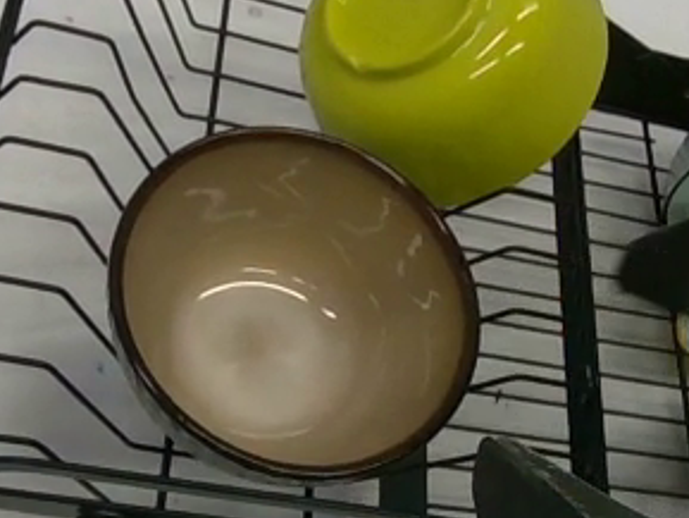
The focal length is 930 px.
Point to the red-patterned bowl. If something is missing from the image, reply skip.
skip
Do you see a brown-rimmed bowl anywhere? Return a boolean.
true
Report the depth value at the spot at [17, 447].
0.349m
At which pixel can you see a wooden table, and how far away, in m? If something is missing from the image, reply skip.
skip
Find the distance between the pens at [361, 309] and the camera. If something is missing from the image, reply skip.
skip
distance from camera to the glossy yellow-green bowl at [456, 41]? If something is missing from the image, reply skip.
0.293m
